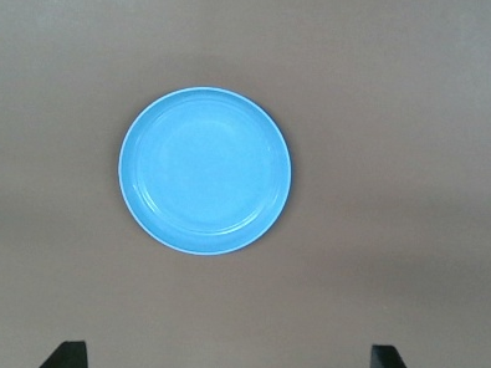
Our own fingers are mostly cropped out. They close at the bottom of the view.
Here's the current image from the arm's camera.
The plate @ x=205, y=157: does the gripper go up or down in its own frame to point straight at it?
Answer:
up
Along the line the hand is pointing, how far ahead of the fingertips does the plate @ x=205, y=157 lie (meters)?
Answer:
0.413
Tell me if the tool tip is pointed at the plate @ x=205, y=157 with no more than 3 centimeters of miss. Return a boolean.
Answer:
false
